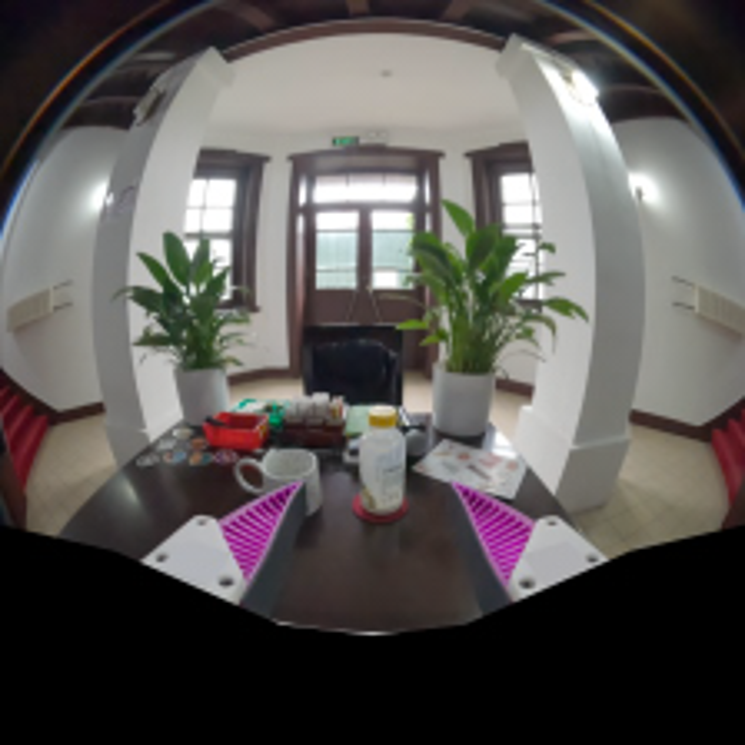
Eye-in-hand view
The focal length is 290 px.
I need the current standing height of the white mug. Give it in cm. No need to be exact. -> I'd say 8 cm.
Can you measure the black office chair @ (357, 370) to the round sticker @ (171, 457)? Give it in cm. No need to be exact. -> About 75 cm, straight-line.
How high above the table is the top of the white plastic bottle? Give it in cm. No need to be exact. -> Its top is 17 cm up.
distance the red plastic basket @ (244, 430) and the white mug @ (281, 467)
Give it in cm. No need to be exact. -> About 26 cm.
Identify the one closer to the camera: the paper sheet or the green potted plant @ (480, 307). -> The paper sheet is in front.
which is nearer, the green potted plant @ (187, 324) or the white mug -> The white mug sits closer.
